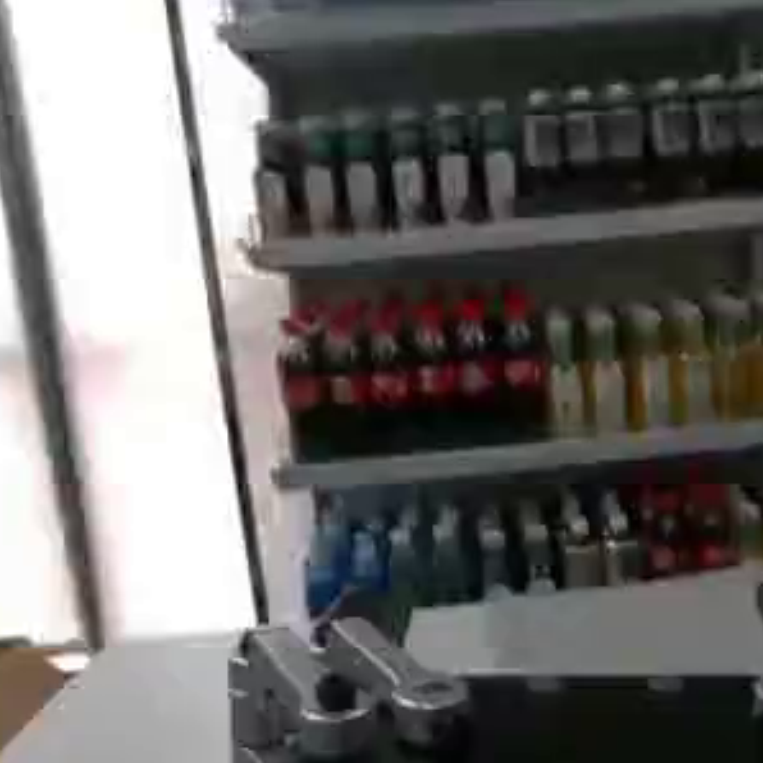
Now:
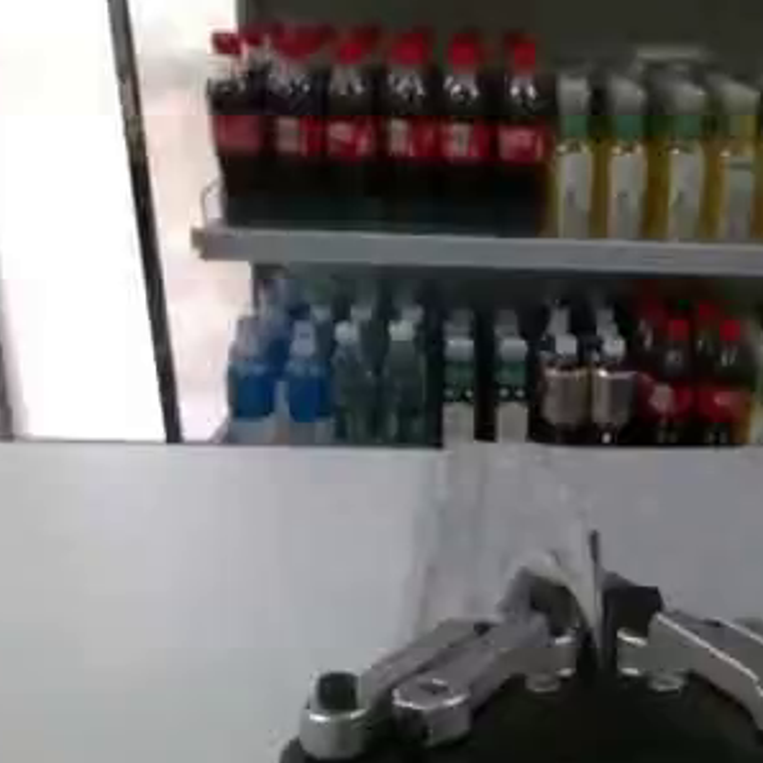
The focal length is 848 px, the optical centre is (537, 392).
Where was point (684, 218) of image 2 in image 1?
[658, 411]
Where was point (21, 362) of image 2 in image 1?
[112, 598]
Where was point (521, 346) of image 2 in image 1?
[542, 531]
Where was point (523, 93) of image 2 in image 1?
[519, 333]
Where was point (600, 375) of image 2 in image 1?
[609, 545]
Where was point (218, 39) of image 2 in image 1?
[285, 324]
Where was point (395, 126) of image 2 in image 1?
[424, 371]
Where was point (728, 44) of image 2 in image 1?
[676, 274]
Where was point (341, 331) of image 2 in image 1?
[394, 536]
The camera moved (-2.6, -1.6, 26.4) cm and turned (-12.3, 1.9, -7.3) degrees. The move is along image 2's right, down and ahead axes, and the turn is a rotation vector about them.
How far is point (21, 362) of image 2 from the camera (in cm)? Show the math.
In image 1: (112, 598)
Lens distortion: small
With the camera's turn undone = (112, 598) rotated by (12.3, -1.9, 7.3) degrees = (75, 358)
Shift in x = 75 - 21 = 54 px
Pixels from centre = 75 - 537 = -462 px
Depth = (focal length * move right - pixels from centre * move ahead) / shift = (848 * (-2.6) - (-462) * 26.4) / 54 = (-2204.8 - (-12196.8)) / 54 = 9992 / 54 = 185.0 cm
